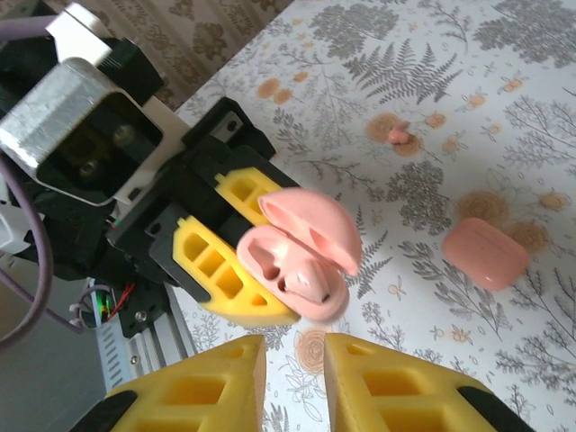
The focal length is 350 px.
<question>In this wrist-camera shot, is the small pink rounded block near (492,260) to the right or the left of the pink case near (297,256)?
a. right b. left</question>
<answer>a</answer>
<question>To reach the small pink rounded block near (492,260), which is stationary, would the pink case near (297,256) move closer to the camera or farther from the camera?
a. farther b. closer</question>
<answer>a</answer>
